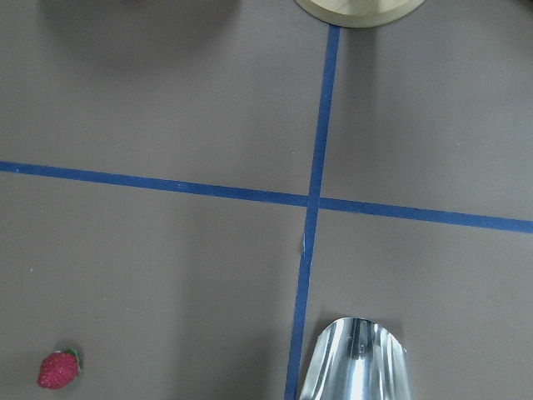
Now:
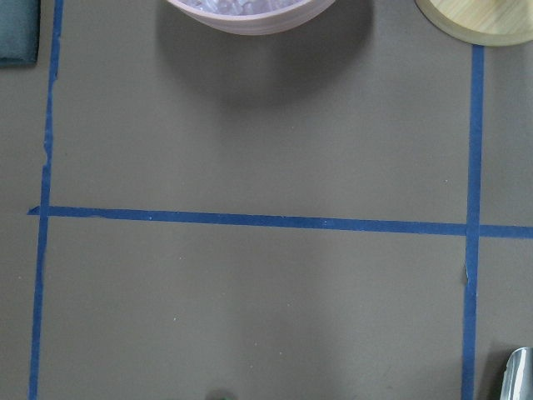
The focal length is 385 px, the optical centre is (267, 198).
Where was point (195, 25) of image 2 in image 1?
out of view
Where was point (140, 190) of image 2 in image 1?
[10, 142]
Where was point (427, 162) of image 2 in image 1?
[278, 134]
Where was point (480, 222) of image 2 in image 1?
[321, 195]
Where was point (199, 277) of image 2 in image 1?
[58, 230]
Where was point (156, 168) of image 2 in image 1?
[27, 122]
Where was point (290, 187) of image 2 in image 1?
[149, 150]
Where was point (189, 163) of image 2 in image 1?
[57, 119]
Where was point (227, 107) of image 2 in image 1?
[98, 67]
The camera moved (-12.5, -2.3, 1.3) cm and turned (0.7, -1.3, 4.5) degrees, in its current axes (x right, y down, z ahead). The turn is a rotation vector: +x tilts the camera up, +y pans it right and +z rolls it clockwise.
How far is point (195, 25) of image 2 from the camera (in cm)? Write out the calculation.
In image 1: out of view, so can't triangulate
Estimated depth ≈ 36.8 cm
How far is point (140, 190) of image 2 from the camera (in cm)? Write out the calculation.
In image 1: (10, 142)
Lens distortion: small
Without the rotation = (10, 142) rotated by (-0.7, 1.3, -4.5) degrees = (19, 167)
Disparity in x = 19 - 140 = -121 px
Pixels from centre = 19 - 267 = -248 px
Depth = (focal length * move right - pixels from centre * move ahead) / disparity = (385 * (-12.5) - (-248) * 1.3) / (-121) = (-4812.5 - (-322.4)) / (-121) = -4490.1 / (-121) = 37.1 cm
